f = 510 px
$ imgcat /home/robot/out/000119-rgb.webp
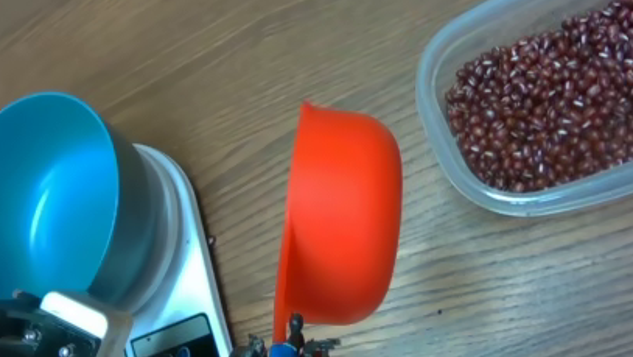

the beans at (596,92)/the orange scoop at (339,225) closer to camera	The orange scoop.
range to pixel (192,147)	42 cm.
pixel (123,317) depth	25 cm.
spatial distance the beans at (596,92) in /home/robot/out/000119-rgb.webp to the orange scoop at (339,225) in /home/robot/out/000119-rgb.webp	23 cm.
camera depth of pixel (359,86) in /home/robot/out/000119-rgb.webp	38 cm.
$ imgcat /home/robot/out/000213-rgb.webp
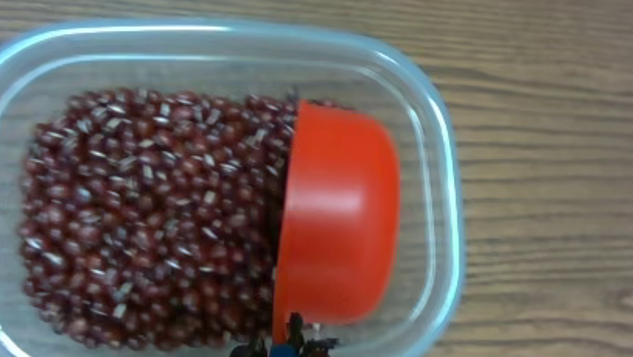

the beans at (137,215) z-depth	17 cm.
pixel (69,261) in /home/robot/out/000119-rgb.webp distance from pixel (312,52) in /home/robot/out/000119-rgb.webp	25 cm.
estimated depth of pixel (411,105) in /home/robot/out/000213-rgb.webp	18 cm.
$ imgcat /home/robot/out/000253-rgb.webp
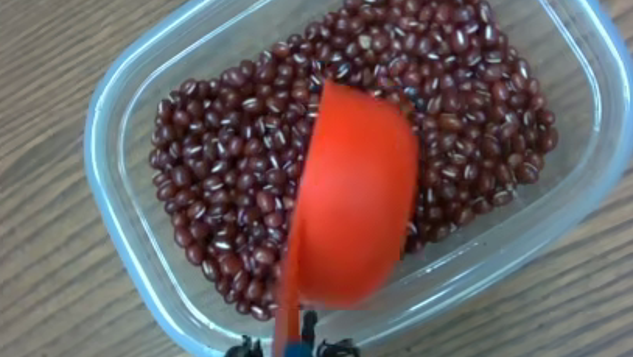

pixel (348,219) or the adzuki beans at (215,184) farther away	The adzuki beans at (215,184).
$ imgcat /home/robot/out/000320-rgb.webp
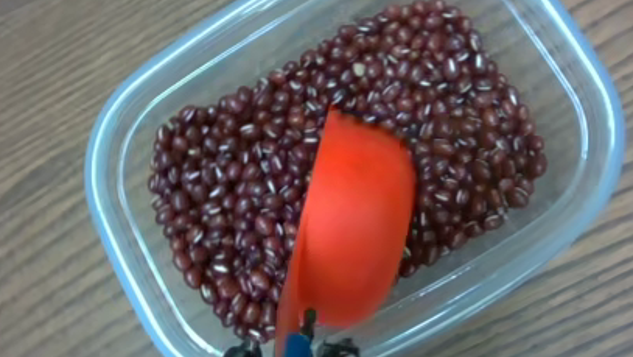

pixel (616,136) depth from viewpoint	14 cm.
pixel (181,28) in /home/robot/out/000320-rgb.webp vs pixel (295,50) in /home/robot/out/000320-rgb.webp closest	Pixel (295,50) in /home/robot/out/000320-rgb.webp.
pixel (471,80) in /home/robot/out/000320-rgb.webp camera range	19 cm.
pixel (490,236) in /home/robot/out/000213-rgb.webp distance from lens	26 cm.
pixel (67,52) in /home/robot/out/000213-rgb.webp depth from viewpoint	15 cm.
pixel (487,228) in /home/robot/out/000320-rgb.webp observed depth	18 cm.
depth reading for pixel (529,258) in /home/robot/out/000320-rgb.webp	15 cm.
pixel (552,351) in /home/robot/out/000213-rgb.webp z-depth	26 cm.
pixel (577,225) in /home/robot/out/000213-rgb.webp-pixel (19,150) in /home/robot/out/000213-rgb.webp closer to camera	Pixel (19,150) in /home/robot/out/000213-rgb.webp.
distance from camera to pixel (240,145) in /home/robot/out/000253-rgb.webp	18 cm.
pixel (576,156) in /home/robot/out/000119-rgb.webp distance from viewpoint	27 cm.
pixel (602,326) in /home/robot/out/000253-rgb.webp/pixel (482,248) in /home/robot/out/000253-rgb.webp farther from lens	Pixel (602,326) in /home/robot/out/000253-rgb.webp.
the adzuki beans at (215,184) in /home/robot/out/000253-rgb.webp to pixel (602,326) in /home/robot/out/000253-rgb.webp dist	16 cm.
